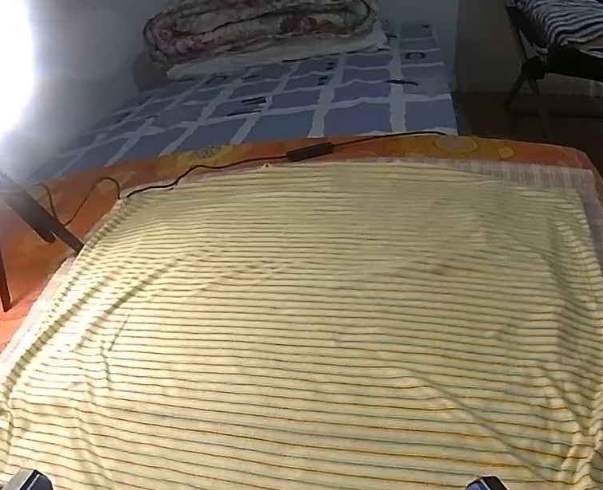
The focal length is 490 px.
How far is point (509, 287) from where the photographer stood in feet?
1.345

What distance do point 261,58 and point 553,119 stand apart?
1.007 metres

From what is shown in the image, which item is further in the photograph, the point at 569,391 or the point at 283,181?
the point at 283,181

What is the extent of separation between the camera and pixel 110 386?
0.385m

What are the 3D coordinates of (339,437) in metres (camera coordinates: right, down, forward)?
(0.028, 0.130, 0.314)

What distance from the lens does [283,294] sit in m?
0.448

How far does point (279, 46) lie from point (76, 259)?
3.530 ft

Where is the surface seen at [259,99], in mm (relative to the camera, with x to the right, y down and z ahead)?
(-92, -344, 1114)

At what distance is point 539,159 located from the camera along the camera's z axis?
2.082 ft

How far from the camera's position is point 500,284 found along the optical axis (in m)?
0.416

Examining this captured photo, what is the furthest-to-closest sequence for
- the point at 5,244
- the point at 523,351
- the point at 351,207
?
1. the point at 5,244
2. the point at 351,207
3. the point at 523,351

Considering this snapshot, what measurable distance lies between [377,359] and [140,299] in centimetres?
25.1

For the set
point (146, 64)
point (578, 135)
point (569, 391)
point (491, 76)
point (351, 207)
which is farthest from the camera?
point (491, 76)

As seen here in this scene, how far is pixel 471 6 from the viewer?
5.488 ft

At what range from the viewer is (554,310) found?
37.9 centimetres

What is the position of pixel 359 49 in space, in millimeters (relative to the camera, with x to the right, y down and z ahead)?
(182, -596, 1395)

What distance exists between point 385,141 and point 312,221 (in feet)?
0.852

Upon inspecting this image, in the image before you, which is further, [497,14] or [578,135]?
[497,14]

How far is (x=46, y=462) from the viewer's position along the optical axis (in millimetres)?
328

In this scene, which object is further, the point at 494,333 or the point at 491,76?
the point at 491,76

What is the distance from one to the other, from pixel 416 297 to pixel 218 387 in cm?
18.5

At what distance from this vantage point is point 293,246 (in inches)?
19.98

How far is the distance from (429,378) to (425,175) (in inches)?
12.18
